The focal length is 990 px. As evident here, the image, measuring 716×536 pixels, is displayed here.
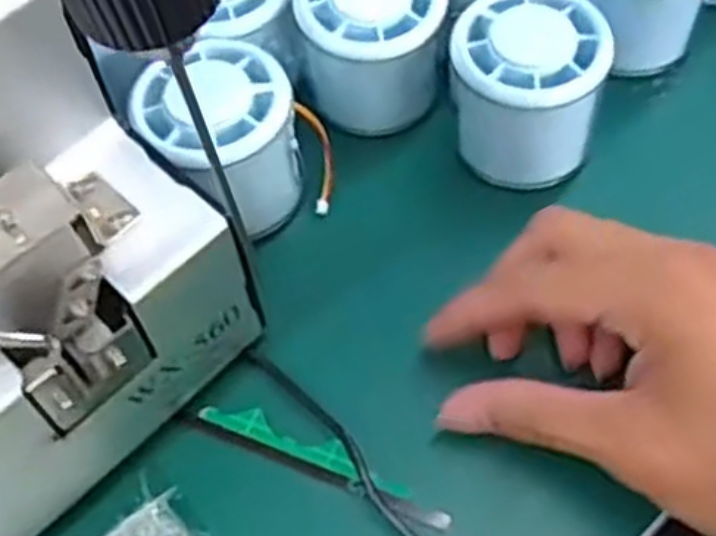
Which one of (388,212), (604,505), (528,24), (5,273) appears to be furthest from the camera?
(388,212)

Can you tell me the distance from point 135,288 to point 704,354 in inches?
6.45

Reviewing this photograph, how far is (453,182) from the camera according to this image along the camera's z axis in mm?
400

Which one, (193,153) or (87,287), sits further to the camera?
(193,153)

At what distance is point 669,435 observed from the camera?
0.944 ft

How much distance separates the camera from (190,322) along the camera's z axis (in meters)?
0.32

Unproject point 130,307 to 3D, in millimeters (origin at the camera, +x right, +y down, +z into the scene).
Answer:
(-66, 11, 290)

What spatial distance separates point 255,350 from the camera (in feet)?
1.18

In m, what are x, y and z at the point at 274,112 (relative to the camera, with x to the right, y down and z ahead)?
(-0.030, -0.055, 0.351)

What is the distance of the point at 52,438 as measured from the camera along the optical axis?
11.77 inches

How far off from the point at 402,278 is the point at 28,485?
0.16m

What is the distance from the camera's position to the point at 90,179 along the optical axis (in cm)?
30.6

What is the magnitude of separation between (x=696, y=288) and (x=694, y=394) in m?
0.03

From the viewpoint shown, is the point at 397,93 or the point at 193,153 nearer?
the point at 193,153

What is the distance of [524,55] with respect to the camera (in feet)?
1.15

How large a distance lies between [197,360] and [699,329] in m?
0.16

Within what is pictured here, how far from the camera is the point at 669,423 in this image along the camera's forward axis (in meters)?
0.29

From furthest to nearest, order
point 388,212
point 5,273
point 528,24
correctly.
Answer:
1. point 388,212
2. point 528,24
3. point 5,273

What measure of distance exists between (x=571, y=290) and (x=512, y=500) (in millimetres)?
76

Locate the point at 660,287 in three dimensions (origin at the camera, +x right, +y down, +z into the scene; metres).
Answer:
(0.090, 0.006, 0.291)

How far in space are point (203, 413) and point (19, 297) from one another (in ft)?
0.31

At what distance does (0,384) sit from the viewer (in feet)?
0.91
